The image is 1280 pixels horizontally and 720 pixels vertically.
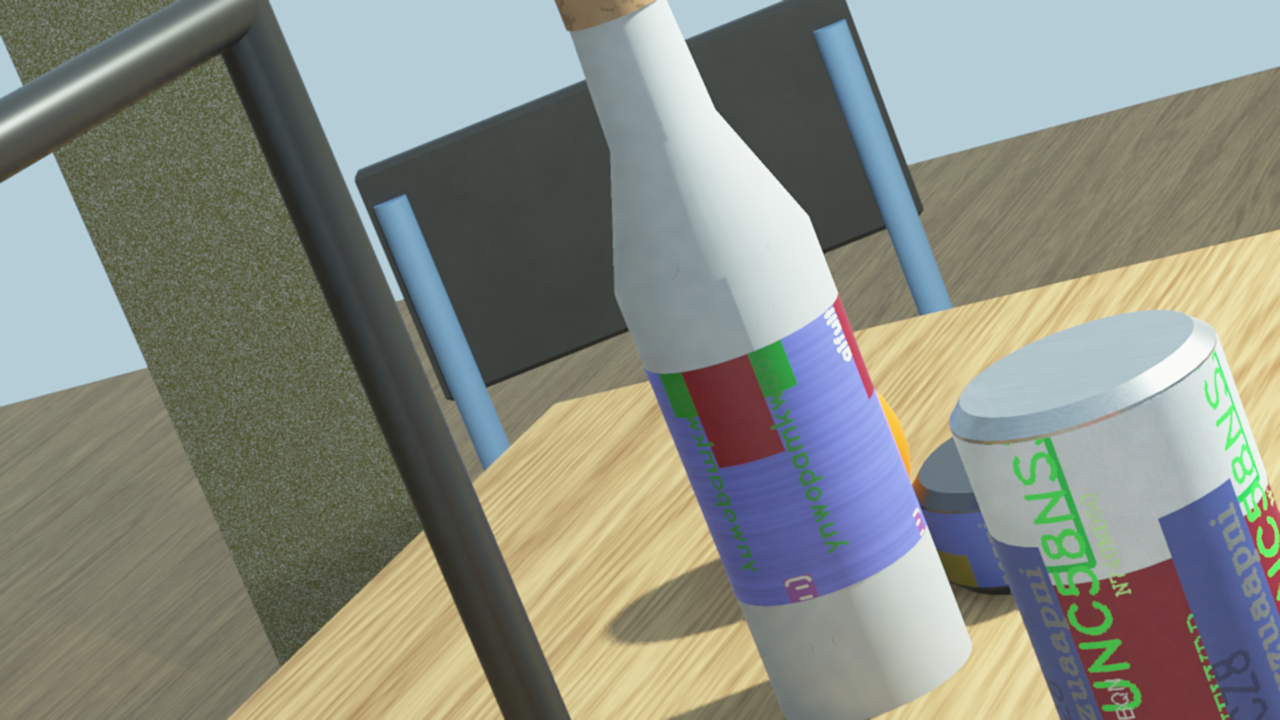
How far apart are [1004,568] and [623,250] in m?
0.190

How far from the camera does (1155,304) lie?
119.7cm

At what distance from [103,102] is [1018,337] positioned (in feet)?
1.788

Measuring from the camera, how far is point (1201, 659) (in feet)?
2.428

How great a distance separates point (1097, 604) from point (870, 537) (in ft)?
0.595

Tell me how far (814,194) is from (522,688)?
5.828ft

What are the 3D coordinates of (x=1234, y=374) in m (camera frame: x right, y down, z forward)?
(0.202, 0.005, 1.090)

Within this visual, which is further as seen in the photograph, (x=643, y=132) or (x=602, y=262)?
(x=602, y=262)

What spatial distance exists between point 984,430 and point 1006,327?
50.6 cm

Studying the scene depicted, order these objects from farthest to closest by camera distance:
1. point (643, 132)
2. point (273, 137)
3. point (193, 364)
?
point (193, 364) → point (643, 132) → point (273, 137)

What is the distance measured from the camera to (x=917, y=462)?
3.704 feet

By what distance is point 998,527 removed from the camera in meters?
0.753

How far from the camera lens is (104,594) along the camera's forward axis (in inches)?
198.42

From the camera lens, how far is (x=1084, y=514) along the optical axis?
0.733 meters

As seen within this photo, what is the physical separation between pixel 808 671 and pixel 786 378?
89 millimetres

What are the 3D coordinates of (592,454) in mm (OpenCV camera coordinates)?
(-19, 38, 1293)

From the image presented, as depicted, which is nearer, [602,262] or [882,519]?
[882,519]

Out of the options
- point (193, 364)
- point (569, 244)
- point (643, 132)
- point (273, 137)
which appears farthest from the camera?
point (193, 364)

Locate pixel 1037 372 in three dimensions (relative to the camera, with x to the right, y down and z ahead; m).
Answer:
(0.094, 0.003, 0.759)

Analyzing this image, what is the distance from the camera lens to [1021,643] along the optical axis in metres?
0.938

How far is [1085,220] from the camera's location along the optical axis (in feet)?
16.173

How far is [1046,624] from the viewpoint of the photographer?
0.754 meters

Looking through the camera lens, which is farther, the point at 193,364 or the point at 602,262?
the point at 193,364
